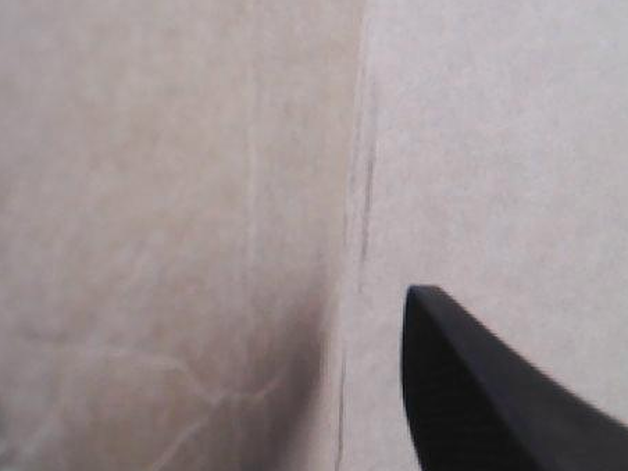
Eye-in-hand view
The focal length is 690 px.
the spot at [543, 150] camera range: 18.7 centimetres
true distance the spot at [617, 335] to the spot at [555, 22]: 12.0 centimetres
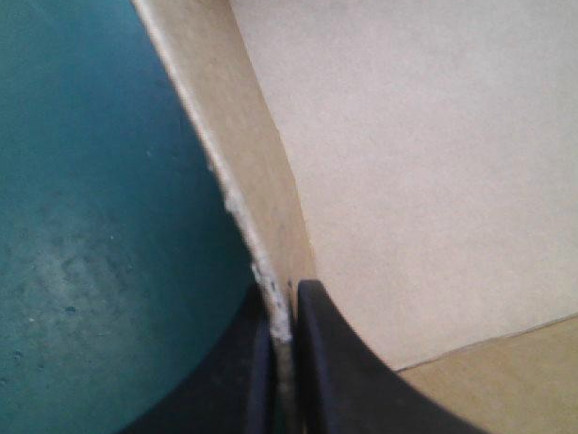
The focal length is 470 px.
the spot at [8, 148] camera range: 18.8 centimetres
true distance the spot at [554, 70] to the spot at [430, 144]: 6.1 centimetres
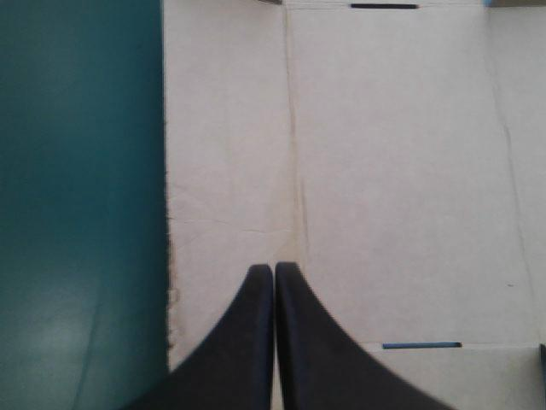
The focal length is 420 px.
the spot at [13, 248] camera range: 31.4 centimetres
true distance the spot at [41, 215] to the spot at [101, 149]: 6.6 centimetres
